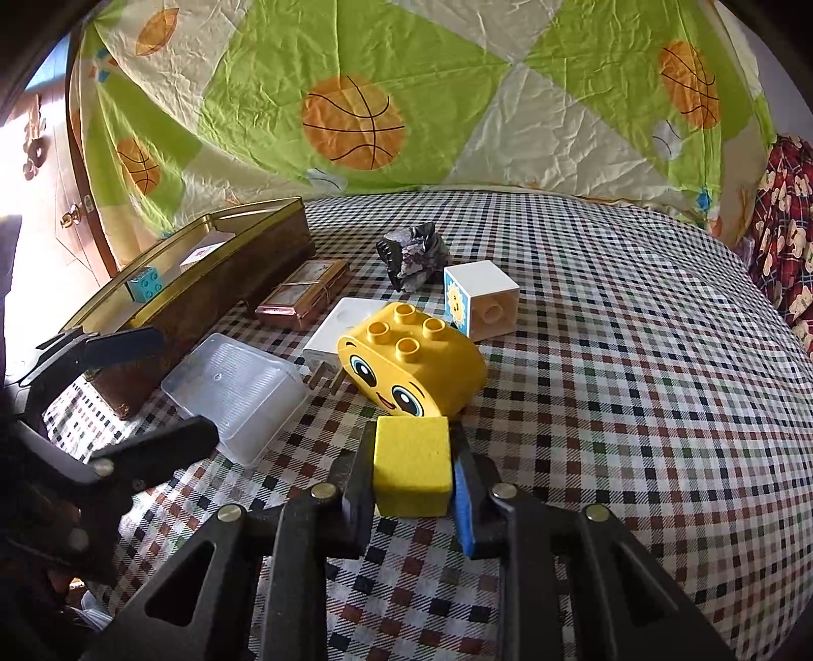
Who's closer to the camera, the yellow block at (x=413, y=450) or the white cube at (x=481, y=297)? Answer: The yellow block, I think.
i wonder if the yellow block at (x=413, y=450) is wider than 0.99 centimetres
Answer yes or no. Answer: yes
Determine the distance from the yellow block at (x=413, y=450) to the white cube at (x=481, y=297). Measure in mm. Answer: My estimate is 93 millimetres.
